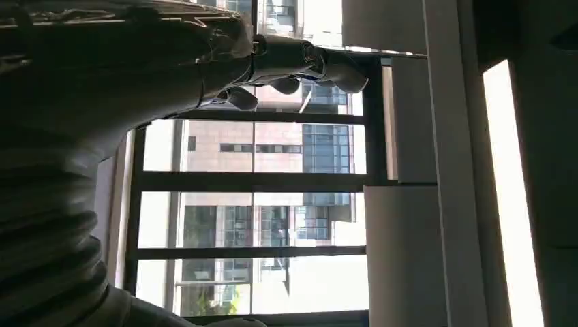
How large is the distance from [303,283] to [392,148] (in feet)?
4.414

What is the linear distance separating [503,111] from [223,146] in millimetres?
1968

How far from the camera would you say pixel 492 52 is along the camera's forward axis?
230.7cm

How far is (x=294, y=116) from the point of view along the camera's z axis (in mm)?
2579

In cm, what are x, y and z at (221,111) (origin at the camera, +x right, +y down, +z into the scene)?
(-61.4, -45.6, 250.5)

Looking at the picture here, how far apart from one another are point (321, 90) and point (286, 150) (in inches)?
25.10

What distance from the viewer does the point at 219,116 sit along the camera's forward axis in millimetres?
2498

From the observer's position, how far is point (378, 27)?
250.5 centimetres

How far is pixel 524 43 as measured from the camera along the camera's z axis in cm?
221.1

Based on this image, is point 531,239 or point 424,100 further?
point 424,100

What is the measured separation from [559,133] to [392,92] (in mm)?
1182

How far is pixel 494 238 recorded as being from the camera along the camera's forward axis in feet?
7.074

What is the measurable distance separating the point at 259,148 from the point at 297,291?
121.4 cm

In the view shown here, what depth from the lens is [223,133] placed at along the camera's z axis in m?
2.518

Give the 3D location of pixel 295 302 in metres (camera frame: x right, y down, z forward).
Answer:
(0.017, 1.104, 2.314)

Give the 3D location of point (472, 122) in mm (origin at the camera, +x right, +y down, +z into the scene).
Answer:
(1481, -344, 2398)

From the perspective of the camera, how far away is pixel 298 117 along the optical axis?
258.1 centimetres

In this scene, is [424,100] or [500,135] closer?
[500,135]

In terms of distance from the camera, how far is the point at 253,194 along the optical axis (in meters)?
2.435

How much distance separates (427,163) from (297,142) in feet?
3.656

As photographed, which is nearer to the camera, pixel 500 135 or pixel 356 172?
pixel 500 135
